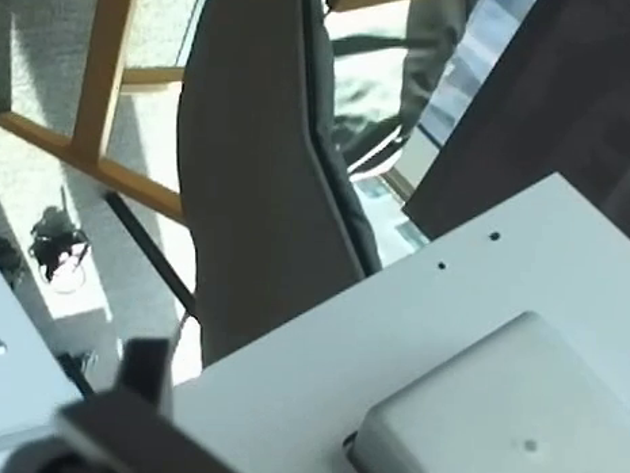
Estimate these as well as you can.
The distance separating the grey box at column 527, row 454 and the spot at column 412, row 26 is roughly 135.9 cm.
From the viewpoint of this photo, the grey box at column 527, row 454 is 34.4 cm away.
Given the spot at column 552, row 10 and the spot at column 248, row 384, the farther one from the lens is the spot at column 552, row 10.
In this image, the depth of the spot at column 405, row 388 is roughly 35.5 cm.
